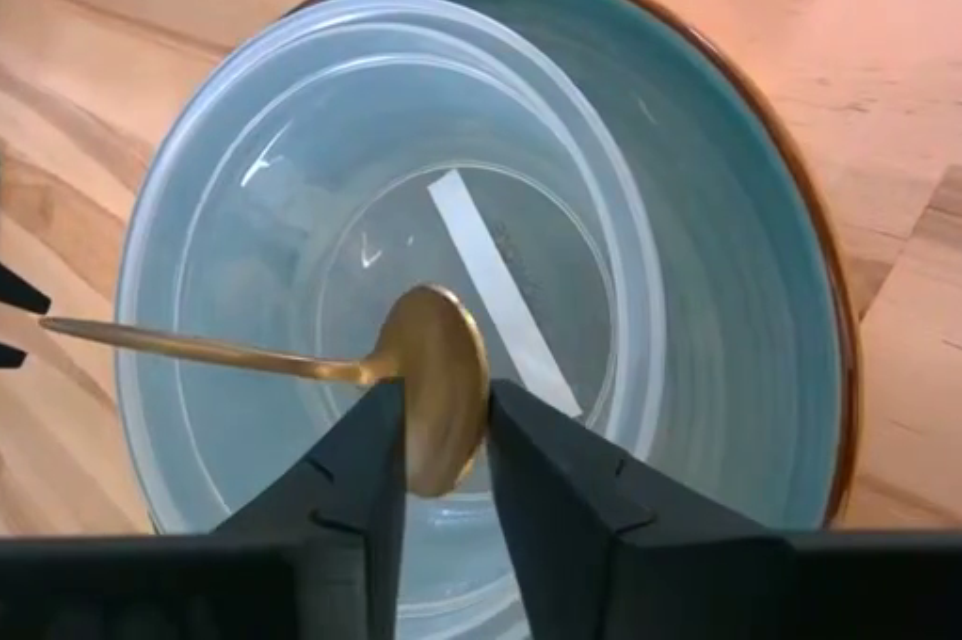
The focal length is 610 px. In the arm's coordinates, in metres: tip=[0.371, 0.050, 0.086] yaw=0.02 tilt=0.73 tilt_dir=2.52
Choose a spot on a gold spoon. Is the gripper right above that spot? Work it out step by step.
Gold spoon: at (428, 354)
Where the gripper would land: (460, 405)
Offset right in the image ~ -0.009 m
Offset up in the image ~ 0.009 m
Image right, in the arm's axes = (cos(yaw), sin(yaw)) = (cos(0.02), sin(0.02)) = (1.000, 0.020)
Image up, in the arm's axes = (-sin(yaw), cos(yaw)) = (-0.020, 1.000)
Move = offset right * image right + offset up * image up = -0.009 * (1.000, 0.020) + 0.009 * (-0.020, 1.000) = (-0.009, 0.009) m
Goal = tip + move = (0.371, 0.050) + (-0.009, 0.009) = (0.362, 0.059) m
Distance to move = sqrt((-0.009)**2 + 0.009**2) = 0.013 m
Lined up (within 0.02 m)? 0.013 < 0.02, so yes
